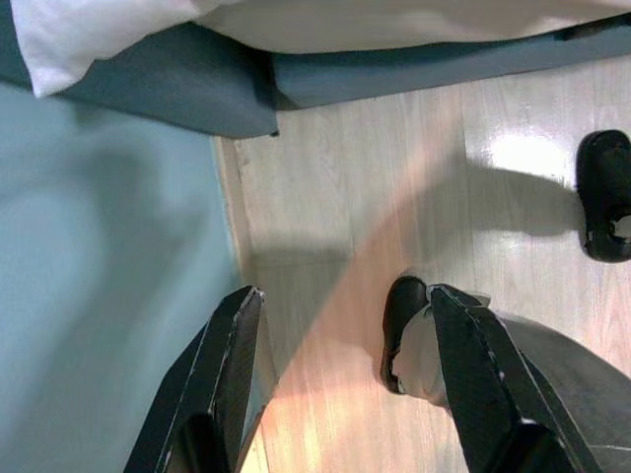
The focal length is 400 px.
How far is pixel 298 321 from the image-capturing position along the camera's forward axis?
68.7 cm

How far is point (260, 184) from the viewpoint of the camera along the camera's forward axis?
0.663 metres

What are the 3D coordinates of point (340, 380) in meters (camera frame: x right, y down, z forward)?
(0.039, 0.253, 0.692)

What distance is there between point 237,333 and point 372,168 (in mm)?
574

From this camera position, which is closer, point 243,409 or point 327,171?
point 243,409

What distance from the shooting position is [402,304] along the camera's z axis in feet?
2.059

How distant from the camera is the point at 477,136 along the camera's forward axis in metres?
0.615

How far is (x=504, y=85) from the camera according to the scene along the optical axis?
1.964 feet

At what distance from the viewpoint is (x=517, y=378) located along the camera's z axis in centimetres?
7.4

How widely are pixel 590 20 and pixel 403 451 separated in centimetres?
67.5

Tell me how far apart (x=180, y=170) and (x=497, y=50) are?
0.346 meters

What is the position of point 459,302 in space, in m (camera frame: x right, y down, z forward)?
(0.035, 0.016, 0.098)

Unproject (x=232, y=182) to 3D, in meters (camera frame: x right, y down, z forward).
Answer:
(-0.133, -0.081, 0.619)

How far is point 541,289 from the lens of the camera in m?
0.638

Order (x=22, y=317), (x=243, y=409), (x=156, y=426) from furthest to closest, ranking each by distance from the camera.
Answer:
(x=22, y=317) > (x=243, y=409) > (x=156, y=426)

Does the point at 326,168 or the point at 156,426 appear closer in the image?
the point at 156,426

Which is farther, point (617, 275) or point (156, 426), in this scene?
point (617, 275)

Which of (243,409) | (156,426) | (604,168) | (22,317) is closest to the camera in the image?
(156,426)

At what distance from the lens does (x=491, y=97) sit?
0.603 meters

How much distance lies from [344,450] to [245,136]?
1.863 feet

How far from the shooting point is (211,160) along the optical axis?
53.7cm

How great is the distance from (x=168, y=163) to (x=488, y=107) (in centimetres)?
47.1

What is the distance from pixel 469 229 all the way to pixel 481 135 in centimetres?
14.5
